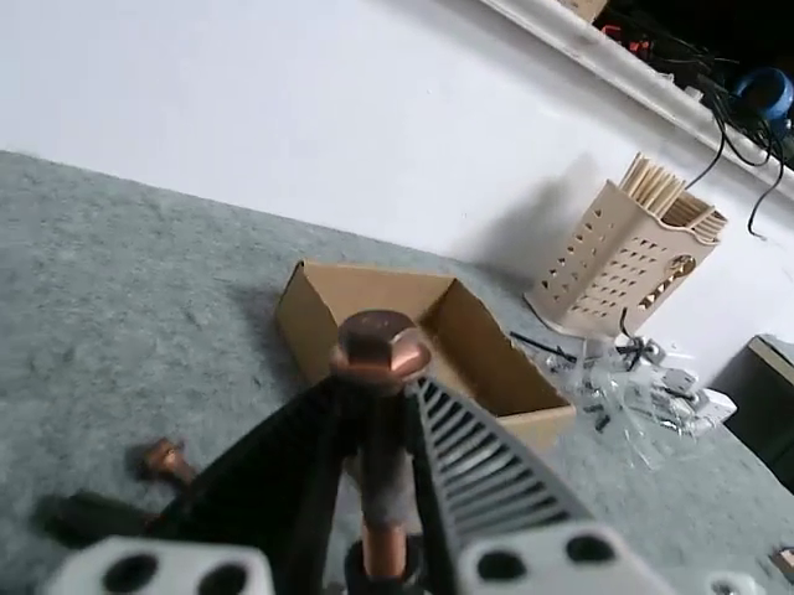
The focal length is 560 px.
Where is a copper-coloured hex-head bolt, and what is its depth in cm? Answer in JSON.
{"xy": [164, 459], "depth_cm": 24.5}
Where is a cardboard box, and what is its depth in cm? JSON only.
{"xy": [478, 362], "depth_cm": 43.8}
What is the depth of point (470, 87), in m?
0.512
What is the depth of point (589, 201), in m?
0.678
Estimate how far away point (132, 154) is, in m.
0.429
